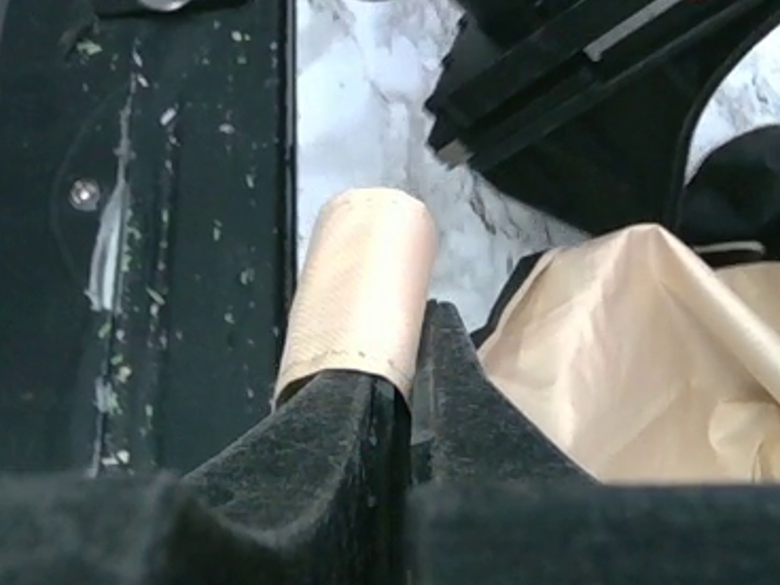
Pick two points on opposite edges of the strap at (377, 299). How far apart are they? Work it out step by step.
Physical size ≈ 1.7 cm
Opposite edges: (297, 286), (425, 308)
Apparent size = √((425 − 297)² + (308 − 286)²) = 130 px
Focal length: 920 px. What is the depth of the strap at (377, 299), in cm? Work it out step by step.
Distance from the camera = focal length × physical size ÷ apparent size = 920 × 1.7 ÷ 130 = 12.0 cm
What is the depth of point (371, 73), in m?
0.365
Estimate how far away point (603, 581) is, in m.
0.031
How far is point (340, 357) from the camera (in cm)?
11.1
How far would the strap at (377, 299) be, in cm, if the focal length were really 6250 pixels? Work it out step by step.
Distance from the camera = focal length × physical size ÷ apparent size = 6250 × 1.7 ÷ 130 = 81.7 cm
